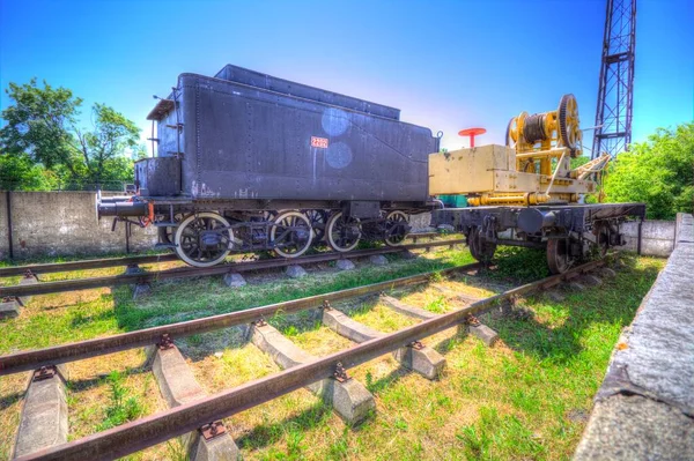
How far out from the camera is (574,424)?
2.69m

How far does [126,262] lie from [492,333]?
6978mm

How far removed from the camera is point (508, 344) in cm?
412

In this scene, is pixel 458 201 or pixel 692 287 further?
pixel 458 201

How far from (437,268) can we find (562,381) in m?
4.55

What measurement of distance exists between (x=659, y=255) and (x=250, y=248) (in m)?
10.6

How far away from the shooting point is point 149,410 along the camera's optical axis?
2.83 m

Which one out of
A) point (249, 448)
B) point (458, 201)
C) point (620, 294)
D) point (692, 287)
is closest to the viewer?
point (692, 287)

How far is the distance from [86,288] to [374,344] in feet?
16.6

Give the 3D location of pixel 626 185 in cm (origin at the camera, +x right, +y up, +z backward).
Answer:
(865, 140, -1070)

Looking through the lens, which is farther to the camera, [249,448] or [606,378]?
[249,448]

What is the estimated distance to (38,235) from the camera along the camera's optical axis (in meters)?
8.67

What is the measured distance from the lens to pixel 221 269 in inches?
267

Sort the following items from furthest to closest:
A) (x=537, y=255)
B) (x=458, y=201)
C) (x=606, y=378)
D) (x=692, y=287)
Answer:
(x=458, y=201), (x=537, y=255), (x=692, y=287), (x=606, y=378)

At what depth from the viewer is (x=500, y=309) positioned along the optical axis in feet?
16.4

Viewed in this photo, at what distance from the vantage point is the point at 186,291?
6016 mm

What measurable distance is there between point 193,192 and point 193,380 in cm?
422

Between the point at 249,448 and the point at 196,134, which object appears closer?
the point at 249,448

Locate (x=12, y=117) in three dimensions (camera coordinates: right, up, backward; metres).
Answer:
(-32.86, 11.12, -33.91)

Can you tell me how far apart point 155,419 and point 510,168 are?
6109 mm

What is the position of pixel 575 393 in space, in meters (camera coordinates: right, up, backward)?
(2.06, -1.47, -3.11)

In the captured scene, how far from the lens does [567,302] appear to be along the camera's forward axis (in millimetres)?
5609

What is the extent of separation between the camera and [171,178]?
6.54 m
